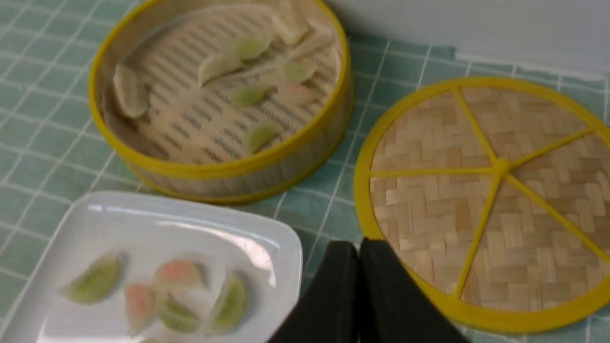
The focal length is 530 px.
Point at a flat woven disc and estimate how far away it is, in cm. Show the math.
Location: (422, 145)
Endpoints: (404, 98), (608, 303)
Apparent span = √((608 − 404)² + (303 − 98)²) = 289 px
Actual span ≈ 26.2 cm
Depth = focal length × actual span ÷ apparent span = 530 × 26.2 ÷ 289 = 48.0 cm
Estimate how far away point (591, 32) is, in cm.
53.2
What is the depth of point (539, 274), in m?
0.437
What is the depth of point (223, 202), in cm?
51.0
